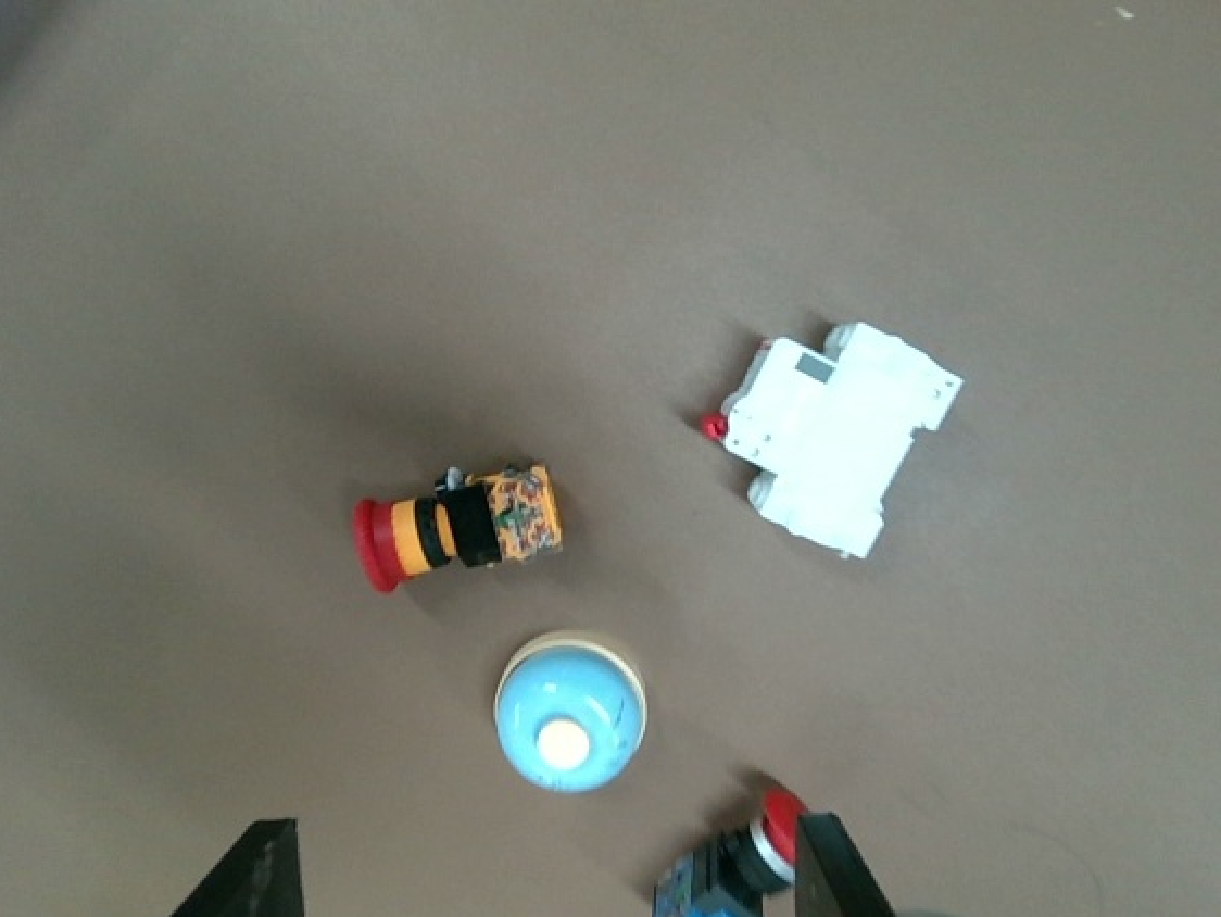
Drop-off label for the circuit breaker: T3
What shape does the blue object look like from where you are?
Round.

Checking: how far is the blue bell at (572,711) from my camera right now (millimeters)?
323 mm.

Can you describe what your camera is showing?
A blue bell, a white circuit breaker and two red-topped push-button switches lie on a plain brown surface, with two dark gripper fingers at the bottom edge.

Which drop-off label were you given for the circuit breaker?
T3

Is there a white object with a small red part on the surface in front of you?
Yes, there is.

